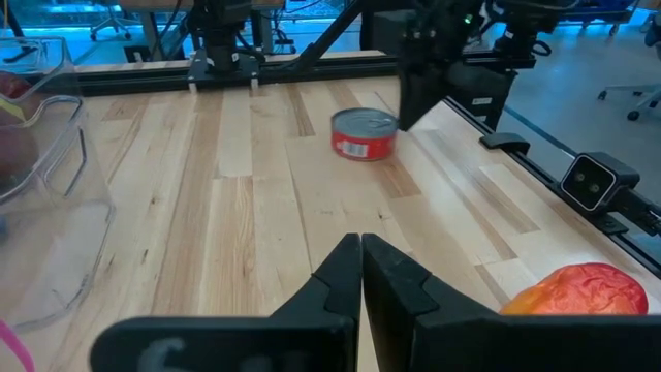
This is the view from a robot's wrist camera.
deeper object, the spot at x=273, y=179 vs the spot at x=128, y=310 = spot at x=273, y=179
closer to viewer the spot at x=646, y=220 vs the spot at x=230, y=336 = spot at x=230, y=336
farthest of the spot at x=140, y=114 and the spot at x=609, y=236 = spot at x=140, y=114
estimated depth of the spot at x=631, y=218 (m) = 0.297
